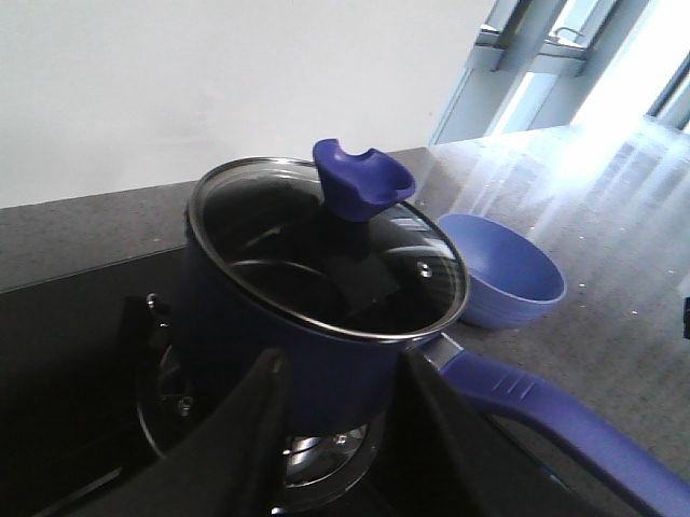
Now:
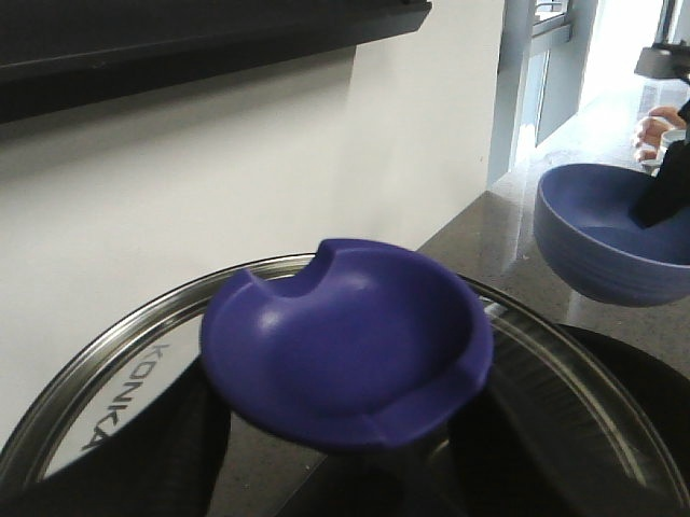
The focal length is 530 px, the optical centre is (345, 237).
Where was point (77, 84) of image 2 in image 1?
out of view
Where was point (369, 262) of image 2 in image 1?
moved
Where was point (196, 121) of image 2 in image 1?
out of view
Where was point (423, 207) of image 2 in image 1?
[356, 127]
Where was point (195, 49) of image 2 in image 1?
out of view
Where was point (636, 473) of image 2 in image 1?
on the gripper
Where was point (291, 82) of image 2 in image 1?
out of view
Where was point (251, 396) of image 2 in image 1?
on the gripper
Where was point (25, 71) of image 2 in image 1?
out of view
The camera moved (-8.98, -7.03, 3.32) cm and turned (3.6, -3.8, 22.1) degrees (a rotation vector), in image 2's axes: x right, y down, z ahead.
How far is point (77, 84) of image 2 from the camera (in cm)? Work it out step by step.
Match in image 1: out of view, so can't triangulate
Estimated depth ≈ 22.8 cm
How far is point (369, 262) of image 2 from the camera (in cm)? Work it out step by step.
Match in image 1: it moved, so can't triangulate
Estimated depth ≈ 13.5 cm
